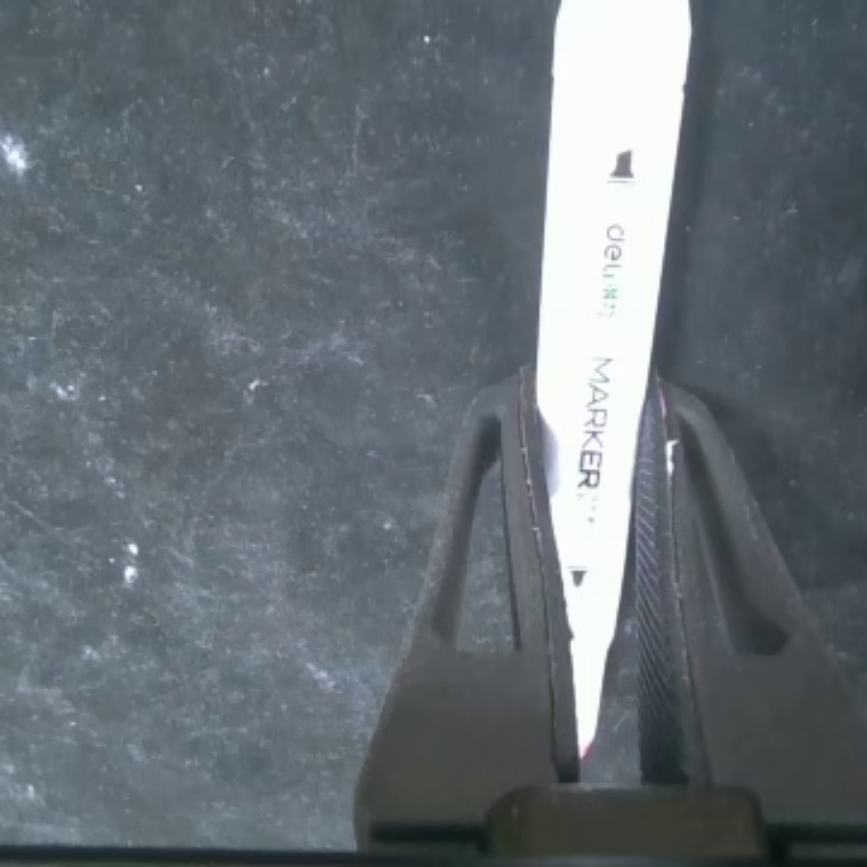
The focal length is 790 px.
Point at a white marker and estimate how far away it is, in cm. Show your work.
Pixel: (596, 299)
Endpoints: (537, 368), (645, 376)
Span in pixels = sqrt((645 - 537)^2 + (376 - 368)^2) = 108 px
Actual span ≈ 1.5 cm
Depth = focal length * actual span / span in pixels = 790 * 1.5 / 108 = 11.0 cm
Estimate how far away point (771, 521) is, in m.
0.131
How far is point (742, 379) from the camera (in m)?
0.118
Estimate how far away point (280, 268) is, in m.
0.115
